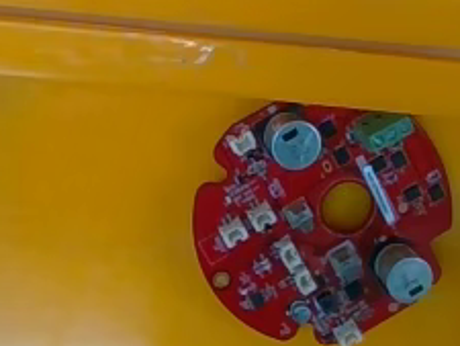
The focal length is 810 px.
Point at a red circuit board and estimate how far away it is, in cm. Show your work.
Location: (242, 232)
Edges: (195, 209), (435, 238)
Size in pixels = √((435 - 195)² + (238 - 209)²) = 242 px
Real size ≈ 8.7 cm
Distance = focal length × real size / size in pixels = 810 × 8.7 / 242 = 29.1 cm
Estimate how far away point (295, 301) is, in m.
0.279
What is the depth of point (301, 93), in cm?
20.9
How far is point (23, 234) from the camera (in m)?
0.286
